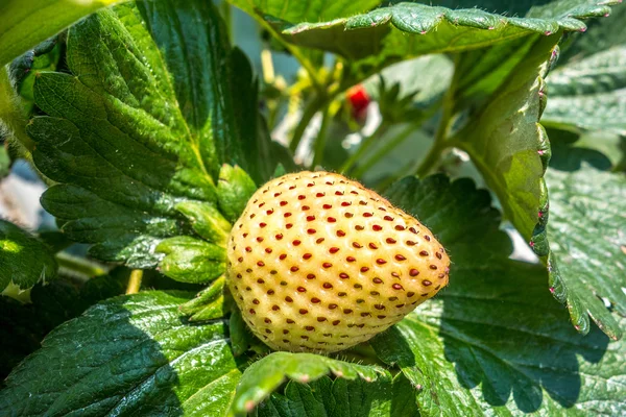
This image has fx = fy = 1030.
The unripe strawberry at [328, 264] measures 1.2 inches across.
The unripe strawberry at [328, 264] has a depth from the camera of 6.8 inches.
